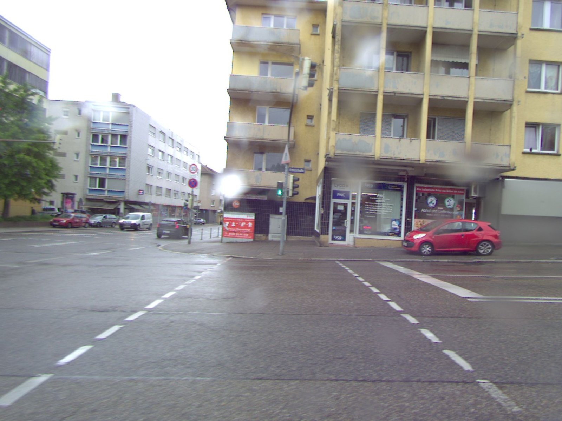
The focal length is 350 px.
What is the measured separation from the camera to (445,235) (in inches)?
548

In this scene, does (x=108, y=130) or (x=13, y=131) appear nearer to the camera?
(x=13, y=131)

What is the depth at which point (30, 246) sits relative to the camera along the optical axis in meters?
16.2

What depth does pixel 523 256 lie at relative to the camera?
1322 cm

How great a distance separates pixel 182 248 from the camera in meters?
17.2

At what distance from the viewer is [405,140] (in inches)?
613

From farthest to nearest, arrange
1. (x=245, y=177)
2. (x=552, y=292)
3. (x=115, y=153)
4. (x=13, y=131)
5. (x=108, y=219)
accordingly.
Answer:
(x=115, y=153)
(x=108, y=219)
(x=13, y=131)
(x=245, y=177)
(x=552, y=292)

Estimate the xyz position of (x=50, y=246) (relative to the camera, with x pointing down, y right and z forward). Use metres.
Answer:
(1.62, -10.82, 16.74)

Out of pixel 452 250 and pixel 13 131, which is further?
pixel 13 131

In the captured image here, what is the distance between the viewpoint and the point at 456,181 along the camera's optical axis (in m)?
17.0

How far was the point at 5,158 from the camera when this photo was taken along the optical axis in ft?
95.1

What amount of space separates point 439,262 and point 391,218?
163 inches

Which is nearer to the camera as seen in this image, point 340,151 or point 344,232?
point 340,151

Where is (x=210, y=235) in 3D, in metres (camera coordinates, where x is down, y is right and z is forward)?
(2.13, -6.17, 30.59)

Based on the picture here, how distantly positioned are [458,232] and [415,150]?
404 cm

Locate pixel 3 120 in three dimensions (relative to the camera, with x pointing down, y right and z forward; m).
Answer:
(-7.60, -24.27, 31.38)

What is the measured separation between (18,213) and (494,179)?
4460 cm

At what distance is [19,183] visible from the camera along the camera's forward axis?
96.8 ft

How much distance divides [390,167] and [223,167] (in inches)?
444

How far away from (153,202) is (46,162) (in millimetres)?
24247

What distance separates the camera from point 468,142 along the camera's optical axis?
1553cm

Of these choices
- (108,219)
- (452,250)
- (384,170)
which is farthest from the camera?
(108,219)

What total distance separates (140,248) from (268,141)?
971 cm
